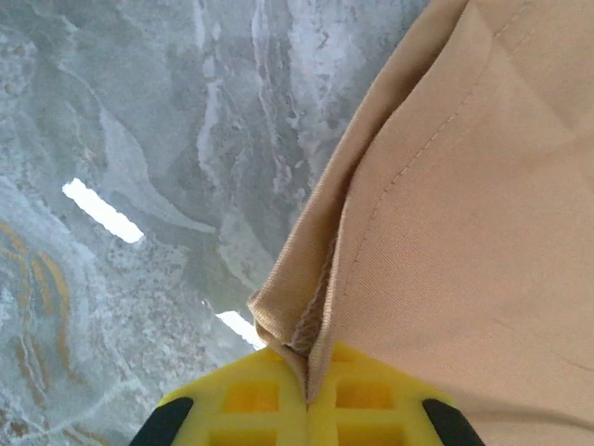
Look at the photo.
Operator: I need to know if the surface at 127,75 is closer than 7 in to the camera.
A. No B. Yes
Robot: B.
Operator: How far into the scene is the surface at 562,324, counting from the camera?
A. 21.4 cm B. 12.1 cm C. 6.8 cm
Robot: B.
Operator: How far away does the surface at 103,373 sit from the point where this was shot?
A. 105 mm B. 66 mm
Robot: A.
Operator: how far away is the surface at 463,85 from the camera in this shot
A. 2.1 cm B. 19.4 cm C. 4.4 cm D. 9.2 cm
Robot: D.
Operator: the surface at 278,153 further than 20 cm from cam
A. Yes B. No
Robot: B.
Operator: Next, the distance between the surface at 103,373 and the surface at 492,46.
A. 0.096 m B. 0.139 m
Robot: B.
